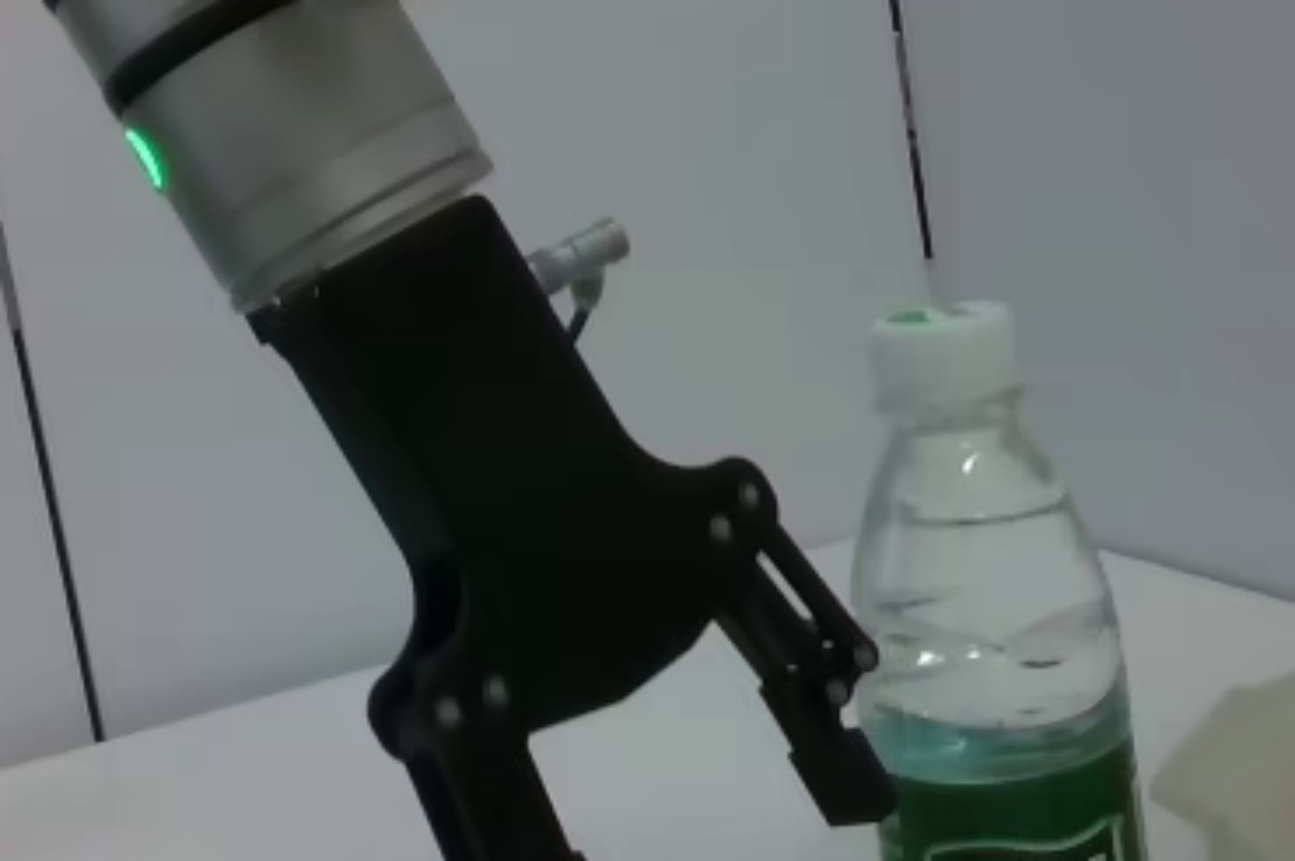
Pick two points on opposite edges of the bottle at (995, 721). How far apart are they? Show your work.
Actual size ≈ 5.6 cm
Edge pixels: (870, 737), (1127, 705)
Apparent size = √((1127 − 870)² + (737 − 705)²) = 259 px
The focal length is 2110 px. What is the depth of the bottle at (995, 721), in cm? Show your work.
Distance from the camera = focal length × actual size / apparent size = 2110 × 5.6 / 259 = 45.6 cm
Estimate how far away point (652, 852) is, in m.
0.66
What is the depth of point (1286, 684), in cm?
56.1
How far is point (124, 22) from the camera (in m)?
0.37
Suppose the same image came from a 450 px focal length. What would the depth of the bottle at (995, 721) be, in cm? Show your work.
Distance from the camera = focal length × actual size / apparent size = 450 × 5.6 / 259 = 9.7 cm
